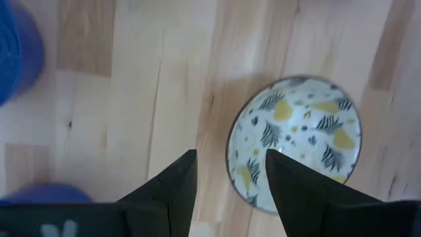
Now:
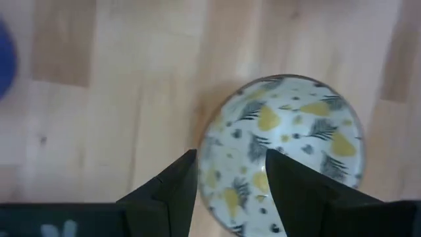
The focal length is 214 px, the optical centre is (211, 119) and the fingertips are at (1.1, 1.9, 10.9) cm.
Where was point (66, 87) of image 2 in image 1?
[90, 76]
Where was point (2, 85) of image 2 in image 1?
[33, 73]
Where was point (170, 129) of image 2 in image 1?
[184, 116]
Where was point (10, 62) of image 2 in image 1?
[39, 52]
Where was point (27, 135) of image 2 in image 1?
[56, 119]
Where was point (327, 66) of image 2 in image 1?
[325, 58]
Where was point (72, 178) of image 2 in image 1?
[96, 157]
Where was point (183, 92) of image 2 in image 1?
[195, 83]
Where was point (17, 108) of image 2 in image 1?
[46, 95]
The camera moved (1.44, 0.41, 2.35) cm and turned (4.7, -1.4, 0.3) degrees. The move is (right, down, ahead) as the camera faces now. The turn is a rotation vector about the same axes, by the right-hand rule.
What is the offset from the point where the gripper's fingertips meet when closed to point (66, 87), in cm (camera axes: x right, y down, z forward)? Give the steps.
Match in image 1: (90, 76)
Lens distortion: small
Corrected for the turn = (90, 76) rotated by (-4.7, 1.4, -0.3) degrees = (98, 95)
Shift in x = 98 - 66 = 32 px
Pixels from centre = 98 - 211 = -113 px
Depth = (focal length * move right - pixels from centre * move ahead) / shift = (214 * 1.44 - (-113) * 2.35) / 32 = (308.16 - (-265.55)) / 32 = 573.71 / 32 = 17.9 cm
Right of the camera ~ -12.3 cm
Down from the camera ~ -2.7 cm
From the fingertips = (right, down, depth) - fingertips = (-12.3, -2.7, 17.9) - (1.1, 1.9, 10.9) = (-13.4, -4.6, 7.0) cm
Is that point where the fingertips would close? no
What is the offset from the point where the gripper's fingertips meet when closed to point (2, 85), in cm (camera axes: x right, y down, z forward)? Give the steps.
Match in image 1: (33, 73)
Lens distortion: small
Corrected for the turn = (33, 73) rotated by (-4.7, 1.4, -0.3) degrees = (44, 93)
Shift in x = 44 - 2 = 42 px
Pixels from centre = 44 - 211 = -167 px
Depth = (focal length * move right - pixels from centre * move ahead) / shift = (214 * 1.44 - (-167) * 2.35) / 42 = (308.16 - (-392.45)) / 42 = 700.61 / 42 = 16.7 cm
Right of the camera ~ -16.5 cm
Down from the camera ~ -2.7 cm
From the fingertips = (right, down, depth) - fingertips = (-16.5, -2.7, 16.7) - (1.1, 1.9, 10.9) = (-17.6, -4.6, 5.8) cm
Is that point where the fingertips would close? no
